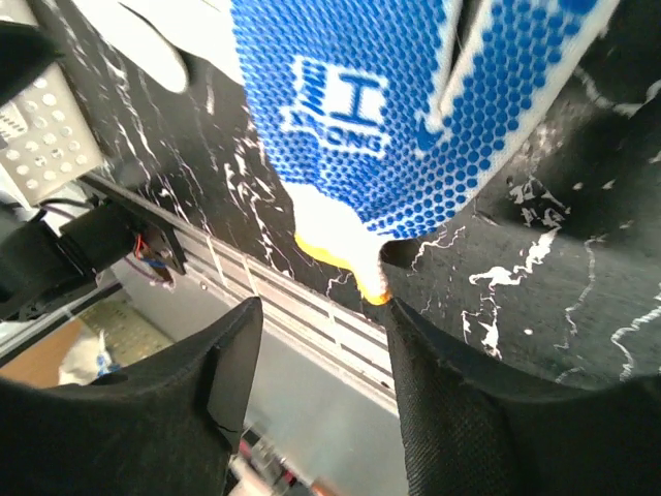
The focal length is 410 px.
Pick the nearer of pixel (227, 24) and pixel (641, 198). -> pixel (641, 198)
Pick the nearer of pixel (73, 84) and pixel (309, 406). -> pixel (73, 84)
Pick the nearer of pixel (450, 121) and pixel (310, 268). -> pixel (450, 121)
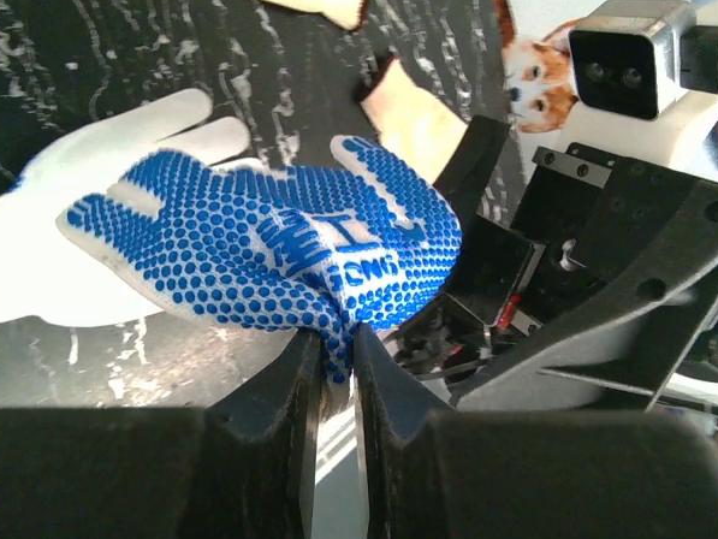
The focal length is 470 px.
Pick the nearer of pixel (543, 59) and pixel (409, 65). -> pixel (409, 65)
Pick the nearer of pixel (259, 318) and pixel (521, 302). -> pixel (259, 318)
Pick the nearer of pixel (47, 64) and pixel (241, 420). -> pixel (241, 420)
